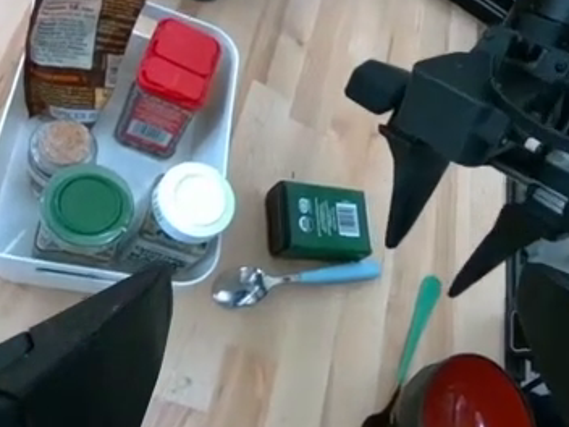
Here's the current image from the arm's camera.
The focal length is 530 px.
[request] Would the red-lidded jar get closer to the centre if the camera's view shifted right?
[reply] no
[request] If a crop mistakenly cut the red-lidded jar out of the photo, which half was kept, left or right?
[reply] right
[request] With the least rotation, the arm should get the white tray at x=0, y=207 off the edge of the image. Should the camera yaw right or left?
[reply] right
